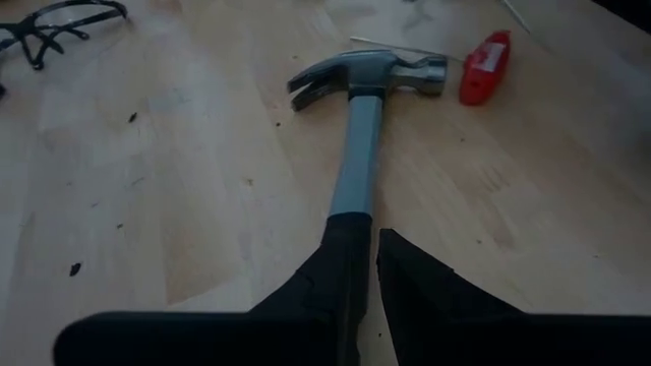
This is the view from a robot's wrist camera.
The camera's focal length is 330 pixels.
Question: Depth reading at pixel (366, 104), in centimeters? A rough figure will do. Format: JSON
Answer: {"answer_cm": 21}

Question: How far off is pixel (210, 47) from whoever took this picture, in centimeters? A rough figure will do. Format: JSON
Answer: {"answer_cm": 30}

Question: What distance is pixel (44, 21) from the camera at, in centimeters? A rough figure will do. Format: JSON
Answer: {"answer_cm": 35}

Question: What's the as-the-crow-flies distance from pixel (62, 38) to pixel (210, 47), in centimeters? A rough figure will do. Format: JSON
Answer: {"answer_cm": 16}

Question: Compute the depth of pixel (629, 193) in camera coordinates. [centimeters] A rough figure will do. Format: JSON
Answer: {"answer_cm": 18}

Question: What distance separates pixel (62, 38) from the camera, in centimeters? A rough figure will do. Format: JSON
Answer: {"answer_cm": 33}

Question: camera to pixel (594, 115) distance pls
[centimeters] A rough figure will do. Format: JSON
Answer: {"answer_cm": 22}

